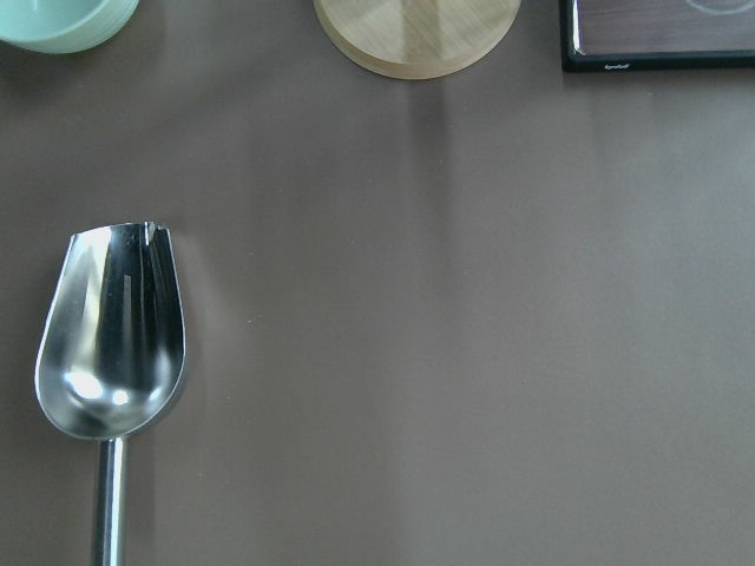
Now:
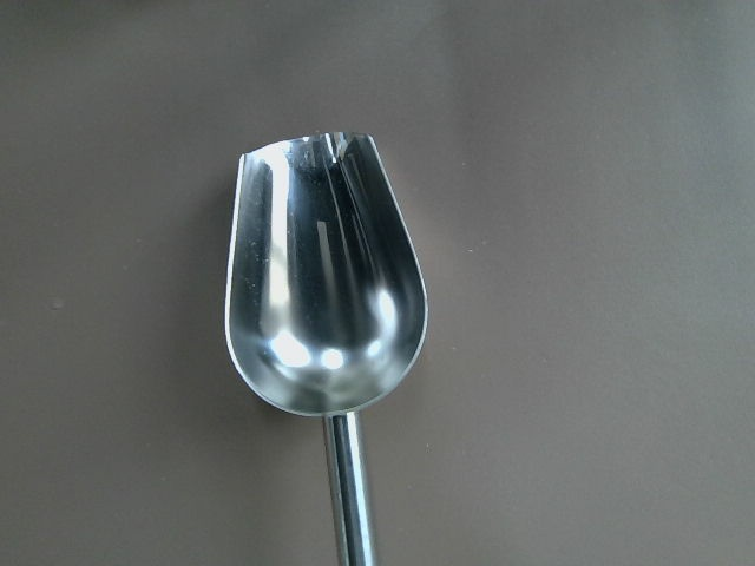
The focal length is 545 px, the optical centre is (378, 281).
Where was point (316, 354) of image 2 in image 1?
[108, 392]
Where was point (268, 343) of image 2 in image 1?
[72, 380]
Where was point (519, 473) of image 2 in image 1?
[268, 504]
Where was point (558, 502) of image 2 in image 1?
[296, 532]
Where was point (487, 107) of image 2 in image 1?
[273, 212]
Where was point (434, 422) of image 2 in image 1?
[206, 457]
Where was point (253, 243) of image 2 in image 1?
[75, 302]
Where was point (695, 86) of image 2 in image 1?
[428, 211]
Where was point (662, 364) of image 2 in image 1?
[386, 425]
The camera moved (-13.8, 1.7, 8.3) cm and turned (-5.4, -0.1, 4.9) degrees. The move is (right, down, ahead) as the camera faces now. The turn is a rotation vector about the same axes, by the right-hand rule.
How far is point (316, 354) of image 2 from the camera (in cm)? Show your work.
In image 1: (108, 392)
Lens distortion: small
With the camera's turn undone = (108, 392) rotated by (5.4, 0.1, -4.9) degrees = (122, 361)
Disparity in x = 122 − 316 = -194 px
Pixels from centre = 122 − 378 = -256 px
Depth = (focal length × move right − pixels from centre × move ahead) ÷ disparity = (545 × (-13.8) − (-256) × 8.3) ÷ (-194) = (-7521 − (-2124.8)) ÷ (-194) = -5396.2 ÷ (-194) = 27.8 cm
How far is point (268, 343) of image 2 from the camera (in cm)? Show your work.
In image 1: (72, 380)
Lens distortion: small
With the camera's turn undone = (72, 380) rotated by (5.4, 0.1, -4.9) degrees = (85, 353)
Disparity in x = 85 − 268 = -183 px
Pixels from centre = 85 − 378 = -293 px
Depth = (focal length × move right − pixels from centre × move ahead) ÷ disparity = (545 × (-13.8) − (-293) × 8.3) ÷ (-183) = (-7521 − (-2431.9)) ÷ (-183) = -5089.1 ÷ (-183) = 27.8 cm
